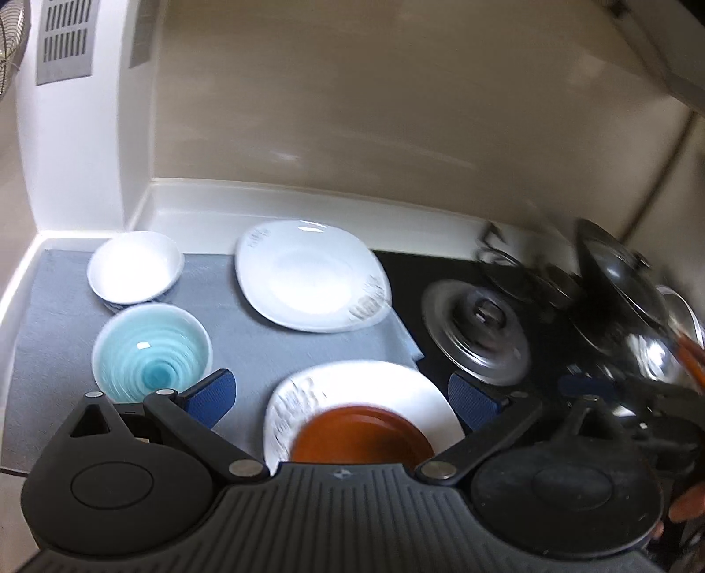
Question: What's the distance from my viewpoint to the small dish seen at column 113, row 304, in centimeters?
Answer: It's roughly 29.4 centimeters from the lens.

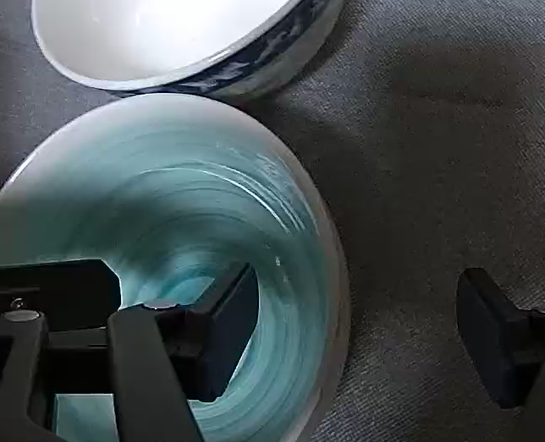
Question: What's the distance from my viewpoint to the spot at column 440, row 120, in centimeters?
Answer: It's roughly 20.2 centimeters from the lens.

